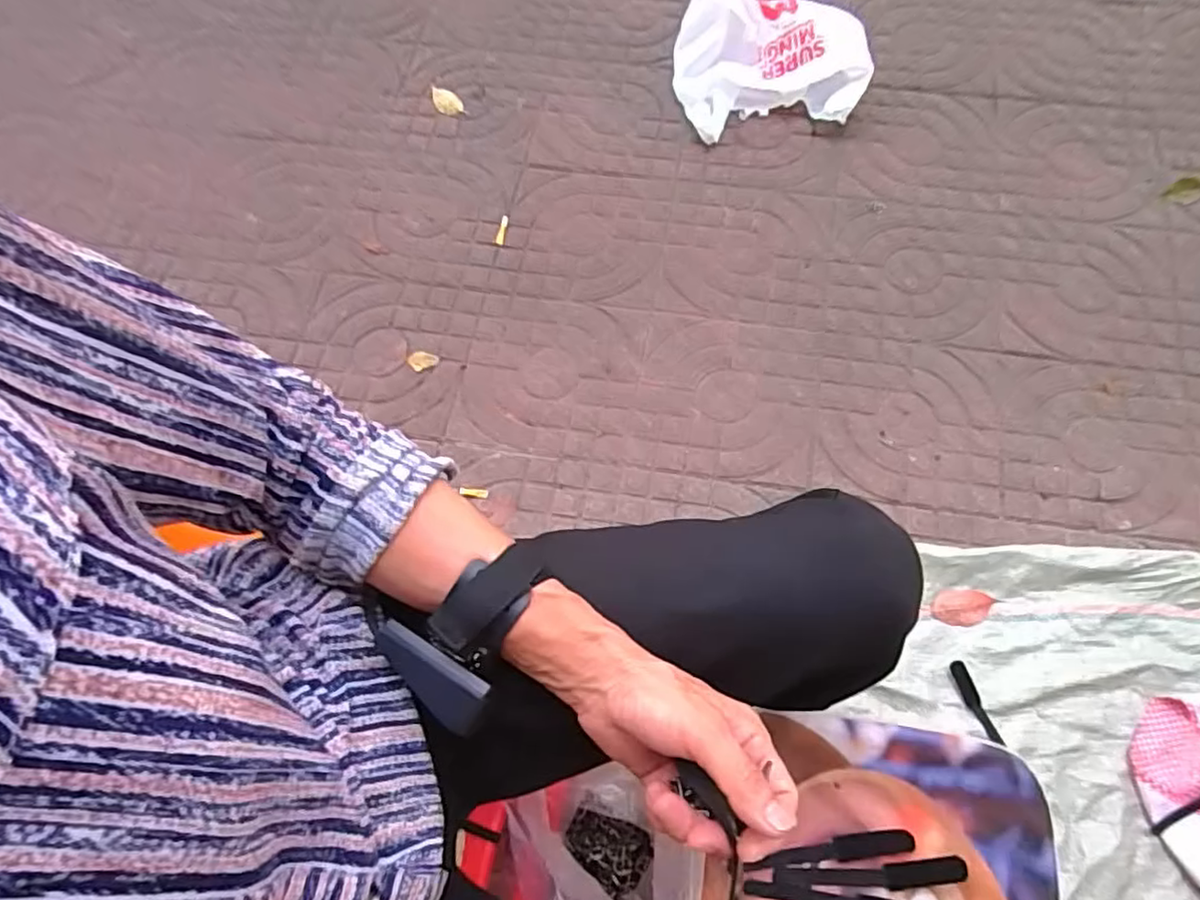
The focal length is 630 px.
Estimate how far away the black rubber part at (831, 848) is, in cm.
44.8
